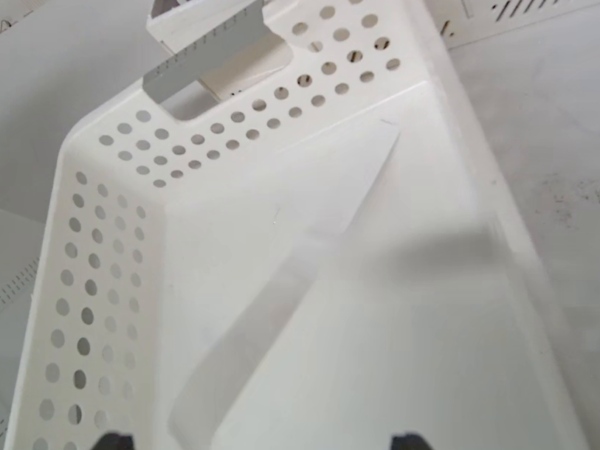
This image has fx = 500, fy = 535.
Input: What's the 3D distance point <323, 397> to point <153, 313>?
Output: Somewhere around 11.8 centimeters.
Input: What's the camera's distance to point <391, 234>?
Output: The camera is 24.7 centimeters from point <391, 234>.
Input: Give an estimate of the distance between point <254, 60> and point <277, 436>.
Output: I'd say 17.3 centimeters.
Input: For my depth test, please say which of point <153, 313> and point <323, 397> is the farther object.
Output: Looks like point <153, 313>.
Input: What's the distance from my viewpoint to point <500, 318>?
Output: I'd estimate 21.1 centimeters.
